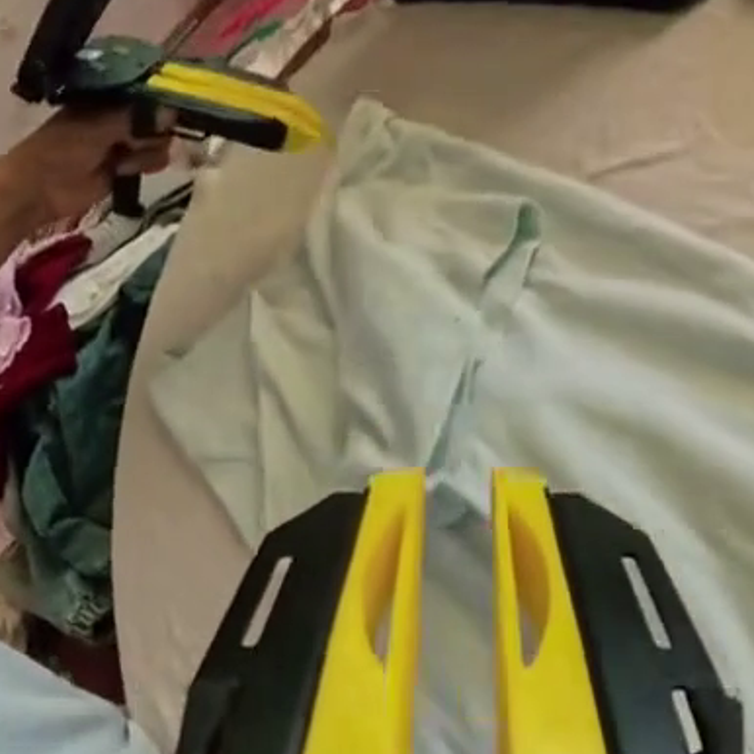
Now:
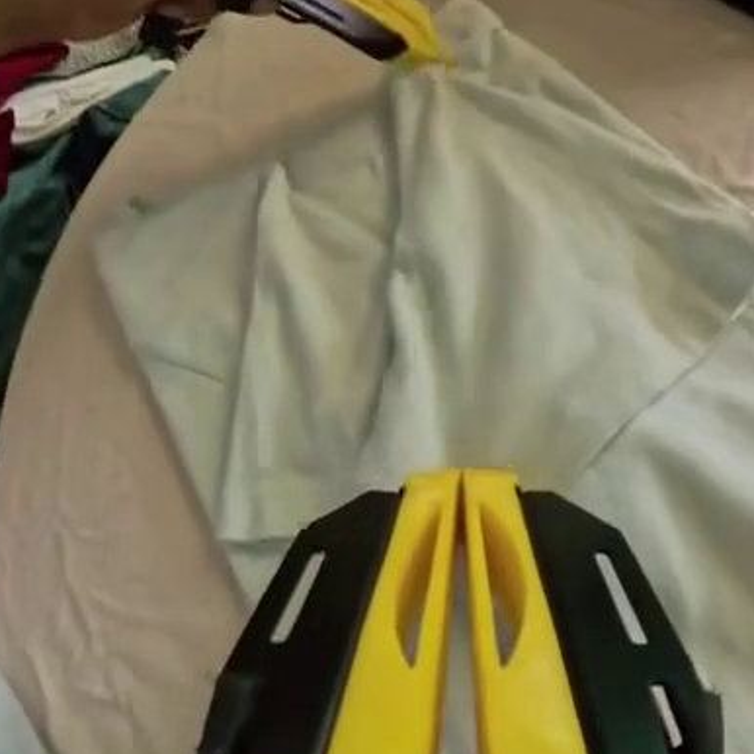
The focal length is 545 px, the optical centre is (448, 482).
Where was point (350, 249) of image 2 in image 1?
[318, 340]
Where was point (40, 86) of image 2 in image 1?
[79, 277]
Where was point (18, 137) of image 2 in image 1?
[74, 322]
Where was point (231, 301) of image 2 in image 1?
[248, 403]
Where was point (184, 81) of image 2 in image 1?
[186, 241]
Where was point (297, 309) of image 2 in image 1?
[288, 396]
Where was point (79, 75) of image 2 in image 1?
[106, 259]
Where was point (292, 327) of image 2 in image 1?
[286, 410]
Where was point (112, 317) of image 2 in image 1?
[174, 441]
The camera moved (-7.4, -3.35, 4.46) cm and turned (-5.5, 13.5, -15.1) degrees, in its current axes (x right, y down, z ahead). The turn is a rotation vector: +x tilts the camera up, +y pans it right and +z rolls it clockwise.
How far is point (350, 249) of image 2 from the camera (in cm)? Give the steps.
Match in image 1: (318, 340)
Lens distortion: too large to triangulate
Depth by eye ≈ 24.1 cm
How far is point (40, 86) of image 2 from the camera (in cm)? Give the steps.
Match in image 1: (79, 277)
Lens distortion: too large to triangulate
Depth by eye ≈ 32.9 cm
